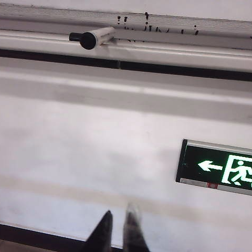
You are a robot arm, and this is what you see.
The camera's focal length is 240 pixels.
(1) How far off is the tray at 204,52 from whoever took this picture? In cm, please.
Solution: 26.6 centimeters
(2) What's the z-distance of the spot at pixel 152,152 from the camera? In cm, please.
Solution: 41.9 centimeters
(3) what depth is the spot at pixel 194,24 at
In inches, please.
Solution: 11.6 inches
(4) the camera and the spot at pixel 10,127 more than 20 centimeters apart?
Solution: yes
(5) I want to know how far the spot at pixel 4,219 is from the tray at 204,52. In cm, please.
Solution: 62.5 centimeters
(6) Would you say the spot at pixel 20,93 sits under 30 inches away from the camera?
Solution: yes
